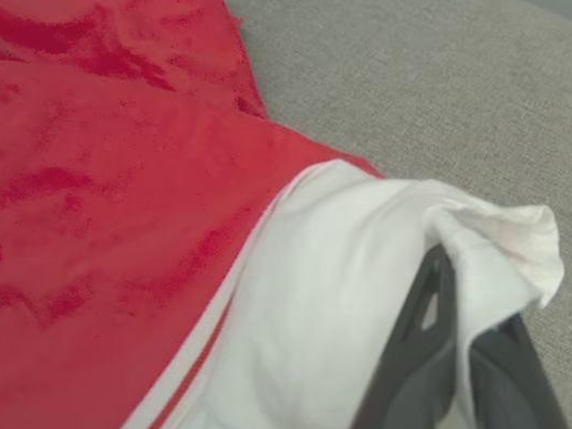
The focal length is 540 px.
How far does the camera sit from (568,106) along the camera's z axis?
0.888ft

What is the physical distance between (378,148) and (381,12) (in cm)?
10.3

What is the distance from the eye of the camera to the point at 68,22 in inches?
10.35

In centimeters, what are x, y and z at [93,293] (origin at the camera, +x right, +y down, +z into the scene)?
(-5.8, 2.5, 18.8)

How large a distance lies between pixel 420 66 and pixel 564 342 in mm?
171

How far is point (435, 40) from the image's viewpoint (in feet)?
1.003

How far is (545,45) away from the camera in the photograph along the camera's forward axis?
0.299 m

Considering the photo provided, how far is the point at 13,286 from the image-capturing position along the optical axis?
7.62 inches

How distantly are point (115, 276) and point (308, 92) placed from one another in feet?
0.496

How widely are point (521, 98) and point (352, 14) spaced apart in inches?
4.54

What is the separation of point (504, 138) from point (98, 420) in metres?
0.214

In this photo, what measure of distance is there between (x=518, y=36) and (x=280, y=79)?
5.78 inches

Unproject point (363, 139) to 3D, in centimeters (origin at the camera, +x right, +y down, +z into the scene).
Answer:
(3.9, -3.9, 27.6)

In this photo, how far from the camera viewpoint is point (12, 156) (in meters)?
0.219

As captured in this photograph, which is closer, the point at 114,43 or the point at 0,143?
the point at 0,143

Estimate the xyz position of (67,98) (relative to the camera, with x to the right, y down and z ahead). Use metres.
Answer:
(-0.079, -0.044, 0.227)

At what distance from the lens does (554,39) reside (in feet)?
0.988

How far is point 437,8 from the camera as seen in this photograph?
1.055 ft

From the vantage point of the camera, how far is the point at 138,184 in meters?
0.209
